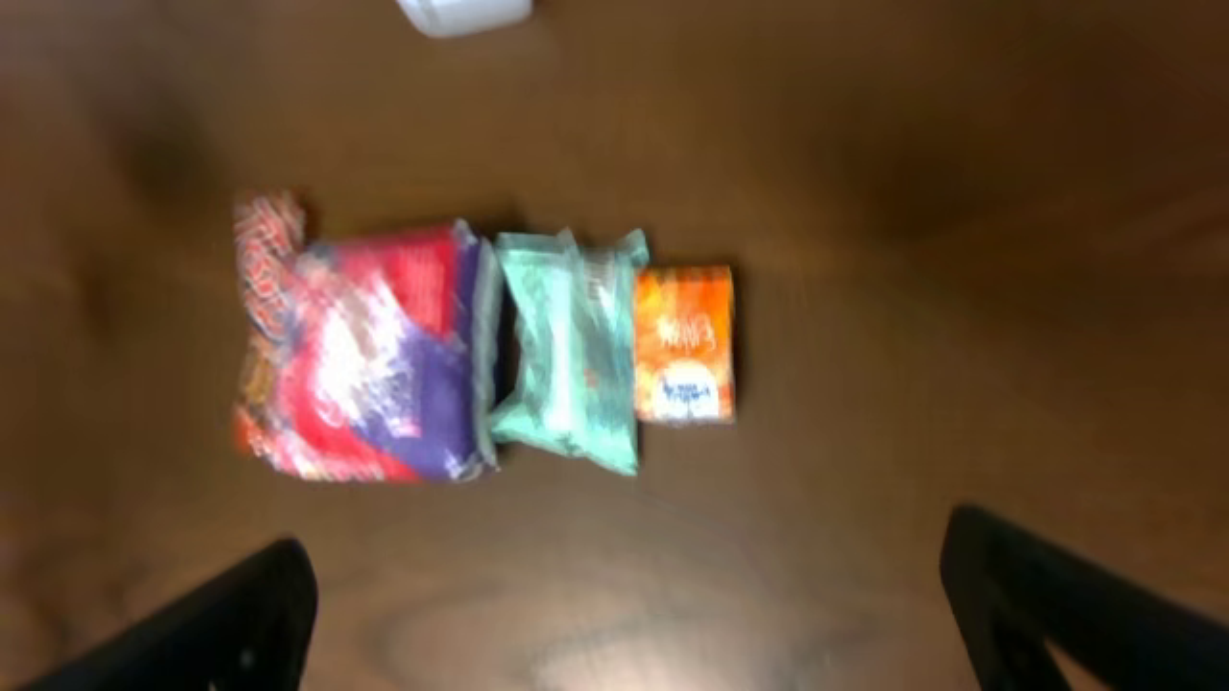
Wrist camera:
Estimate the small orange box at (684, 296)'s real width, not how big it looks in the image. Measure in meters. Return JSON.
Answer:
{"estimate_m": 0.050}
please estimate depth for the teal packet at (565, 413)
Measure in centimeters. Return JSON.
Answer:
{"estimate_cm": 32.3}
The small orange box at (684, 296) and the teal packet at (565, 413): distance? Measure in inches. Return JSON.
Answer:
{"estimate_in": 3.4}
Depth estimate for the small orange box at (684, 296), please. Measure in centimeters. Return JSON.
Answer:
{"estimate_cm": 32.2}
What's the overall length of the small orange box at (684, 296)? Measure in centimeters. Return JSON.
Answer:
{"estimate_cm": 8.0}
